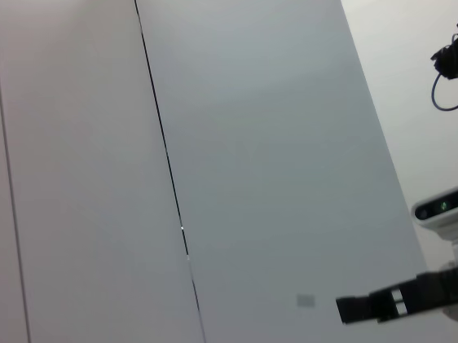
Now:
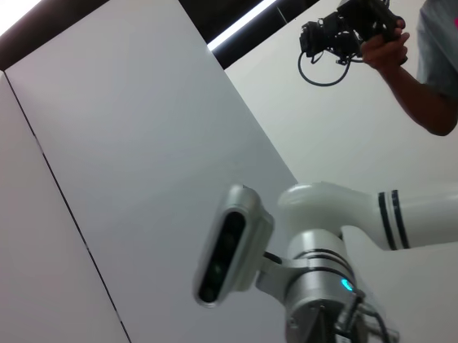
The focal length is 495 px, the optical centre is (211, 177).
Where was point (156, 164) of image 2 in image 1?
[244, 68]
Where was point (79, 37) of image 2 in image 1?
out of view
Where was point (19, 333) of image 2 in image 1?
[90, 182]
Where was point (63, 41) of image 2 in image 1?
out of view
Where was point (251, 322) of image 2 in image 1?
[294, 235]
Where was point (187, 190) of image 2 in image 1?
[266, 100]
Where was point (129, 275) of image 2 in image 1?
[193, 166]
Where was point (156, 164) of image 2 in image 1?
[243, 69]
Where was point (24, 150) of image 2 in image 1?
[125, 27]
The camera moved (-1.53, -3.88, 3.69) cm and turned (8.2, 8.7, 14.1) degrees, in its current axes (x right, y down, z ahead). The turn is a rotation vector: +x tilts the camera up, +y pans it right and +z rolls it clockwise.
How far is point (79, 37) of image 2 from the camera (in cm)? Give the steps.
Same point in image 1: out of view, so can't triangulate
Depth ≈ 105.8 cm
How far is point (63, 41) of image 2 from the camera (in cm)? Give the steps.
Same point in image 1: out of view, so can't triangulate
Depth ≈ 106.4 cm
